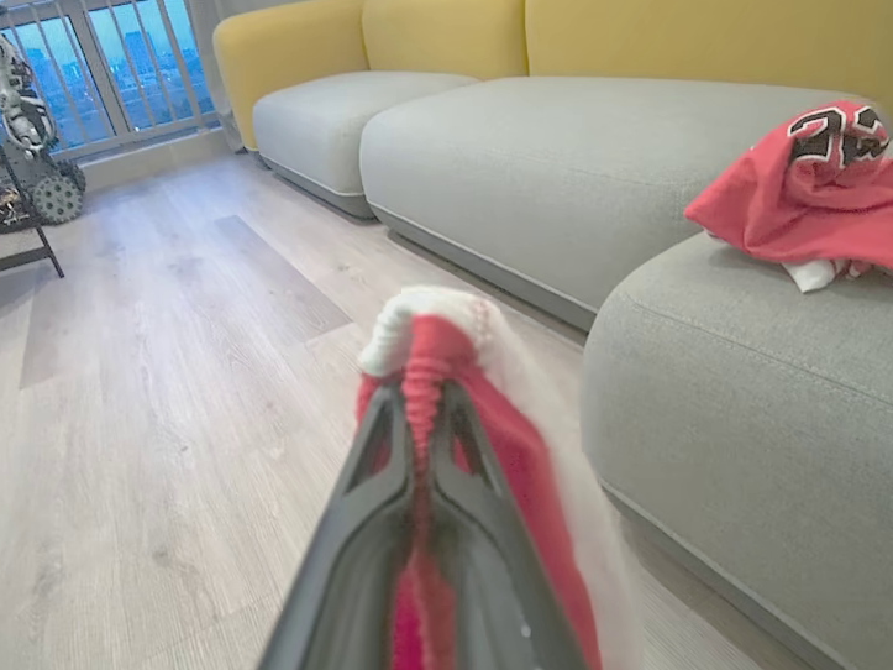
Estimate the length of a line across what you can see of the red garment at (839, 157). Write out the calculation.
Physical size ~ 11.6 cm
Endpoints: (824, 258), (848, 102)
Size in the image = sqrt((848 - 824)**2 + (258 - 102)**2) = 158 px
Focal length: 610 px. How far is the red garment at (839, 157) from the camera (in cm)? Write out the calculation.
Depth = focal length * physical size / size in the image = 610 * 11.6 / 158 = 44.8 cm
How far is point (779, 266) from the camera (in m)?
0.529
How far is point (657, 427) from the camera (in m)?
0.562
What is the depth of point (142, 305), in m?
1.696
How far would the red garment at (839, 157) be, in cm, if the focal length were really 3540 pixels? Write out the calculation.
Depth = focal length * physical size / size in the image = 3540 * 11.6 / 158 = 259.9 cm
